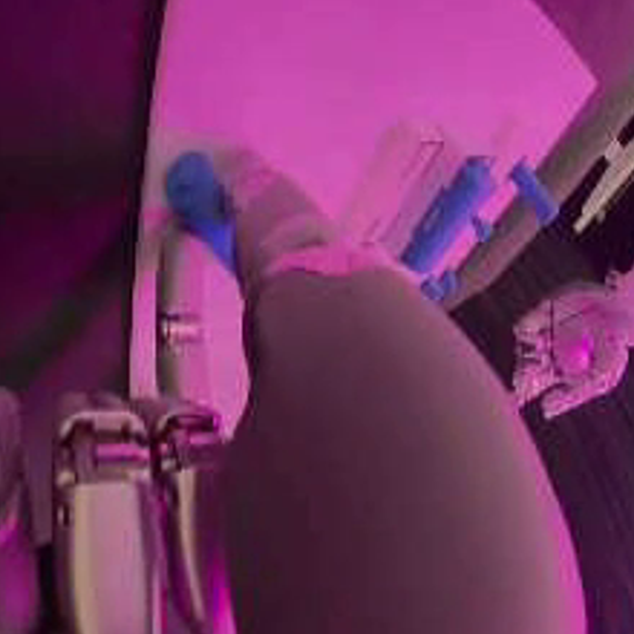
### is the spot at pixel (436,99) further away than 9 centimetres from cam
Yep

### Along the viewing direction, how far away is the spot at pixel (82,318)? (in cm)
13.1 centimetres

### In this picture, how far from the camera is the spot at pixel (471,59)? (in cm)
17.2 centimetres

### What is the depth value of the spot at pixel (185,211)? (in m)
0.119 metres

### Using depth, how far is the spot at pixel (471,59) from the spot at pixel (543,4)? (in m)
0.063 metres

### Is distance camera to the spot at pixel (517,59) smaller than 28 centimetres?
Yep

